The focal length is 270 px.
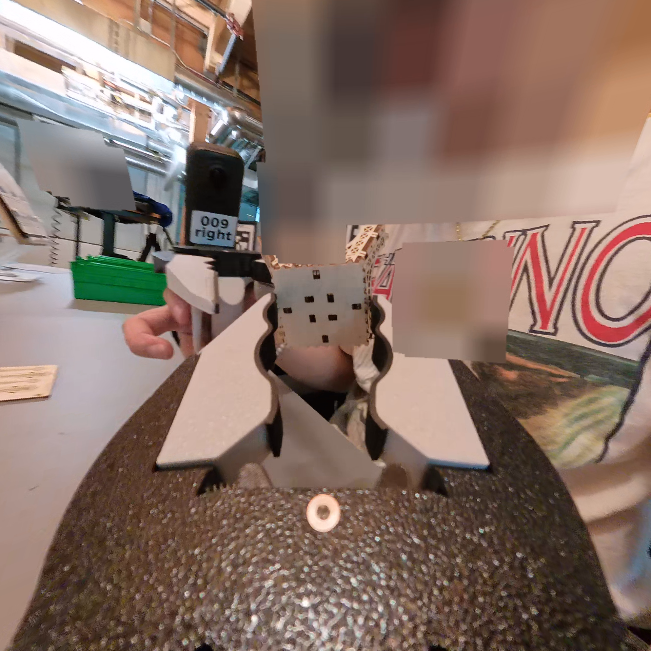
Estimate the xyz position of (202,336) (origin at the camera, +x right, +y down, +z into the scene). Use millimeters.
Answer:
(-82, 7, 182)

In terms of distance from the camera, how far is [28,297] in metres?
0.678

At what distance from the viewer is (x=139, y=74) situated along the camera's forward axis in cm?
278.1

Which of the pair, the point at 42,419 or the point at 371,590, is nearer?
the point at 371,590

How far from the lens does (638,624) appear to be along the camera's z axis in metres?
0.216

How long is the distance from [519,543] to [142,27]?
4761 millimetres

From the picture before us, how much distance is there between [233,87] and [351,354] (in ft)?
14.472

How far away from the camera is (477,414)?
0.073 metres

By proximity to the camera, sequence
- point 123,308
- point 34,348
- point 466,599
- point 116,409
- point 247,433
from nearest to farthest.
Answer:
1. point 466,599
2. point 247,433
3. point 116,409
4. point 34,348
5. point 123,308

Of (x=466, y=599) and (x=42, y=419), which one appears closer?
(x=466, y=599)

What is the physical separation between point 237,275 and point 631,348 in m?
0.305

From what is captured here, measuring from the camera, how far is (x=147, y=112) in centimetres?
436.6

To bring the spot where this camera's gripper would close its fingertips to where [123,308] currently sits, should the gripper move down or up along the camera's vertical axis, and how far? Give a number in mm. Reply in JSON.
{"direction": "up", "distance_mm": 31}

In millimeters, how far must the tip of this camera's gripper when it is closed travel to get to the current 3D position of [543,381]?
203

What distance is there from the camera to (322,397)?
480mm

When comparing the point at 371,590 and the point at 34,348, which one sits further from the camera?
the point at 34,348

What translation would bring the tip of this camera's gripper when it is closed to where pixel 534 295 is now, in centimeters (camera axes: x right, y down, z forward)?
(18.6, -1.3, 9.0)

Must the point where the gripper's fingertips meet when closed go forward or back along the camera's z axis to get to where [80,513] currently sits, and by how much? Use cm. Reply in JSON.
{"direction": "back", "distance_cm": 10.0}

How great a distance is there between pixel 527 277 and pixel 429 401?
243 millimetres

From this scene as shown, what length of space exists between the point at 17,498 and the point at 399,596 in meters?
0.249

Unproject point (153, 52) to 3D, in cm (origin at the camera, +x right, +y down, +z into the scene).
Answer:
(-168.8, -268.2, 268.5)

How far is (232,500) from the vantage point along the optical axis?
0.169 ft

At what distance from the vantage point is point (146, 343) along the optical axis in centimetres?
19.7

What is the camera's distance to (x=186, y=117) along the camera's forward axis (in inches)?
155.41

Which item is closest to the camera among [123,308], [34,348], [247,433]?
[247,433]

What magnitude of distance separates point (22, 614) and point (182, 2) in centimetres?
462.1

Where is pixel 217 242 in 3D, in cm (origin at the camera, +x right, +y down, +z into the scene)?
(-10.3, -7.9, 26.0)
